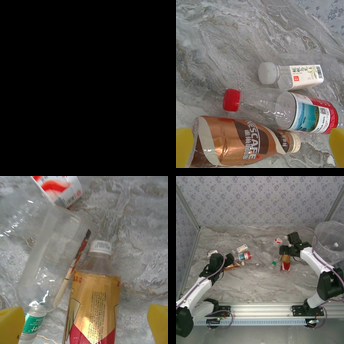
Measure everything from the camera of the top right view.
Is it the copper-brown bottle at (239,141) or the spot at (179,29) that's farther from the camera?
the spot at (179,29)
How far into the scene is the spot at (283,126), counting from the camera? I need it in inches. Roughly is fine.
8 inches
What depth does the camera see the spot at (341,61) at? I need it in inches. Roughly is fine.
17 inches
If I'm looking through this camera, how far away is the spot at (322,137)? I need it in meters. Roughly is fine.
0.29 meters
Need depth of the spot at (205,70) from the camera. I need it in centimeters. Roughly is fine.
23 centimeters
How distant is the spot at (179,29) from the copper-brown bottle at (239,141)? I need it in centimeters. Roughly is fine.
22 centimeters
